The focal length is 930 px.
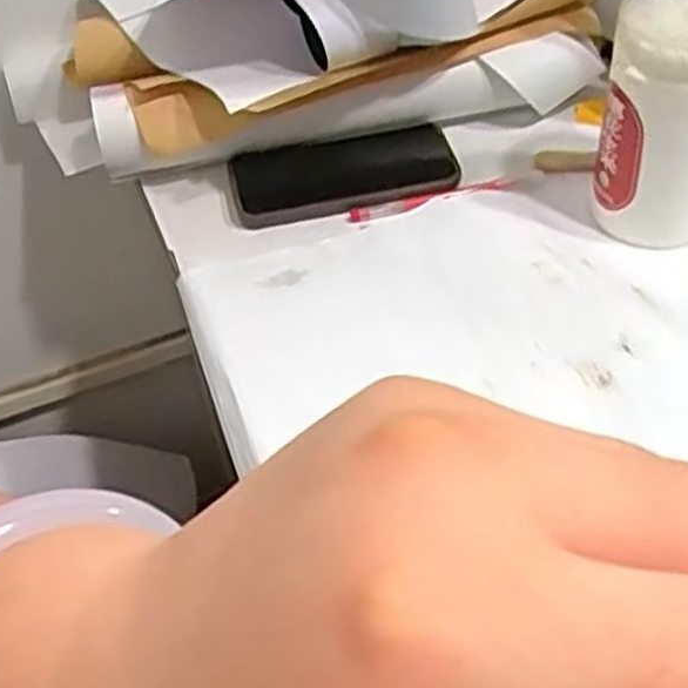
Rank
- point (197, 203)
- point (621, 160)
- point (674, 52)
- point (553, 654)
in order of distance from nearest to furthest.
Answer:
1. point (553, 654)
2. point (674, 52)
3. point (621, 160)
4. point (197, 203)

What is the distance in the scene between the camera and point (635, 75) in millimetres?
547

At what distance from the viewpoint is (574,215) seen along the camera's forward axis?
0.639 meters

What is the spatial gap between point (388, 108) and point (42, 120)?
0.998 feet

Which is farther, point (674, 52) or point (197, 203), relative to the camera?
point (197, 203)

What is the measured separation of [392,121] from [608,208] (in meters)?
0.189

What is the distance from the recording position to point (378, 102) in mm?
694

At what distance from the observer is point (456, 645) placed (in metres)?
0.102

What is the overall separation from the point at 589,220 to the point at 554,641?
56.6 cm

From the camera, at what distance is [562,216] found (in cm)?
63.7

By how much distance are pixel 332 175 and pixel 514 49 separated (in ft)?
0.557

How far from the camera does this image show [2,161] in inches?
33.25

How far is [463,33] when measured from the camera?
2.177 ft

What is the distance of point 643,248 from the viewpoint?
62.6 cm

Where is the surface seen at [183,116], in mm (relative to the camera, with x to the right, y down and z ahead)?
(-117, -166, 676)

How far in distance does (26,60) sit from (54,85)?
0.148 feet

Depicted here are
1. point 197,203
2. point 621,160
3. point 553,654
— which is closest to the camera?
point 553,654

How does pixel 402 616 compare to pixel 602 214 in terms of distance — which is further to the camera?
pixel 602 214

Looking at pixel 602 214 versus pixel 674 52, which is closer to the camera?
pixel 674 52

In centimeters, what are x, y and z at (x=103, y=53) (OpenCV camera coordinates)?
(-19.5, -23.6, 75.2)

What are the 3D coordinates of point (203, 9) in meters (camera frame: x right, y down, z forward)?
(-0.104, -0.247, 0.683)

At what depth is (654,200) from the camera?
59.9 centimetres
